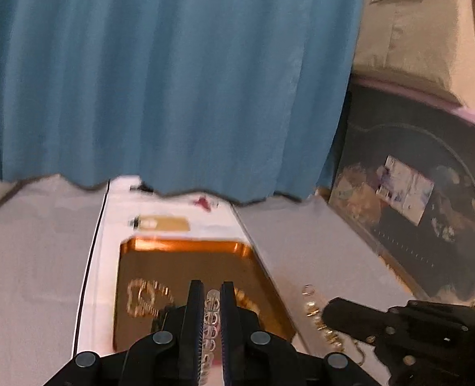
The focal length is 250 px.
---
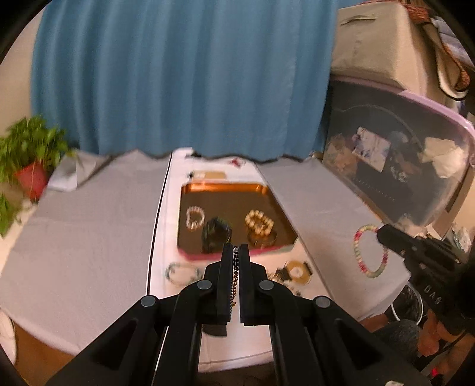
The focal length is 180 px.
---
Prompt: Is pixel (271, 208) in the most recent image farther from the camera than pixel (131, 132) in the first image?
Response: no

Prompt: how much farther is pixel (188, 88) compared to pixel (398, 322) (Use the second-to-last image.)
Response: 38.3 cm

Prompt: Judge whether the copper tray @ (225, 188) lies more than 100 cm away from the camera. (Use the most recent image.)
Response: no

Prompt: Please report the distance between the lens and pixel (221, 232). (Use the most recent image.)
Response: 35.9 cm

